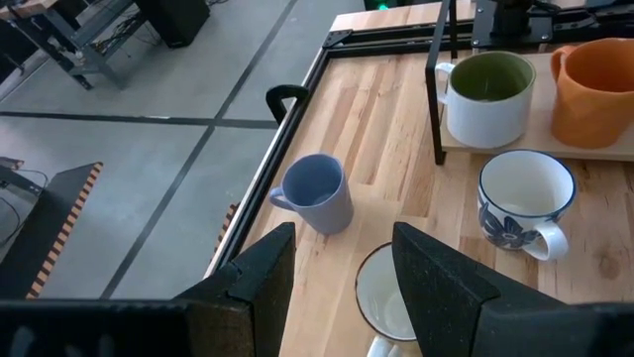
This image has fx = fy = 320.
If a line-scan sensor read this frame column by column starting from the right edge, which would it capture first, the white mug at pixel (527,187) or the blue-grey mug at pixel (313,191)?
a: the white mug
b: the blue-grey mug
a
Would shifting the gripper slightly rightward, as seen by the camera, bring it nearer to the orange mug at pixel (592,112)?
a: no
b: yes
b
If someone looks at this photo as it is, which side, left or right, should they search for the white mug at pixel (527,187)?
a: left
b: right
b
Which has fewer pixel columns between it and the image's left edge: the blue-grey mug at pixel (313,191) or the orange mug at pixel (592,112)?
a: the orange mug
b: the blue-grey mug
b
